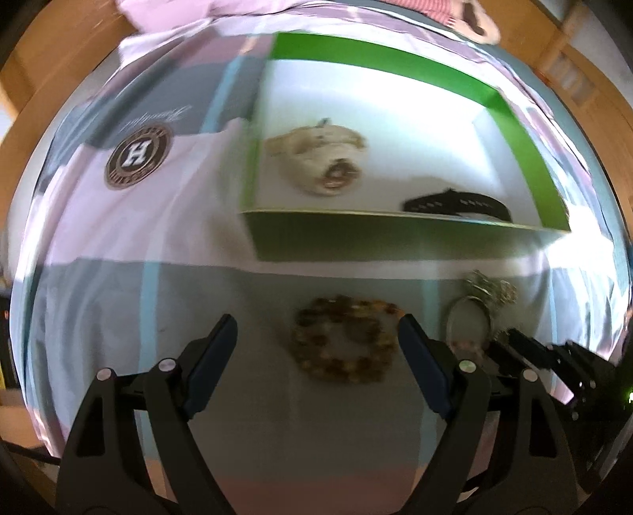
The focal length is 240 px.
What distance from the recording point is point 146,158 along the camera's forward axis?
0.176 metres

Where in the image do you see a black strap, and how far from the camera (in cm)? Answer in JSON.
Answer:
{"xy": [454, 206], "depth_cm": 16.0}

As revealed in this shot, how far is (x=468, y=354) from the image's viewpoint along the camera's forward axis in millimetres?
156

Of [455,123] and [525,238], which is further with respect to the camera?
[455,123]

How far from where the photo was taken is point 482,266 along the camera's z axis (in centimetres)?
18.5

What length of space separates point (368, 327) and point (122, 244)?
0.645ft

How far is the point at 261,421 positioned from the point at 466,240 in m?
0.176

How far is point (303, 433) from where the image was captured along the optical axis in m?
0.127

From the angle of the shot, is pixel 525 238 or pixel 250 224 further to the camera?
pixel 525 238

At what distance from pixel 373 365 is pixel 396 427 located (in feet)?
0.180

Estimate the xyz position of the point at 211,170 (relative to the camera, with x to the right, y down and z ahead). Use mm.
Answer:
(-85, -67, 177)

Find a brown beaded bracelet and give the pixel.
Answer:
(344, 340)

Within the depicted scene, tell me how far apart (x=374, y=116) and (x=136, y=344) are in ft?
0.971

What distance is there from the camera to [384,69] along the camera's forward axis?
19.9 centimetres

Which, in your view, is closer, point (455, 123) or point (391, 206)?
point (391, 206)

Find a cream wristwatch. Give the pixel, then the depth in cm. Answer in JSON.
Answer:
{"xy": [320, 162], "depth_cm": 15.1}

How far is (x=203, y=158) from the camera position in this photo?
0.595 feet

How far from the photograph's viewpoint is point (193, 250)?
15.4cm

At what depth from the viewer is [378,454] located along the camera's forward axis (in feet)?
0.410

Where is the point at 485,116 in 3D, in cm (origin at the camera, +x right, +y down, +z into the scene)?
(22.5, -18.0, 22.8)
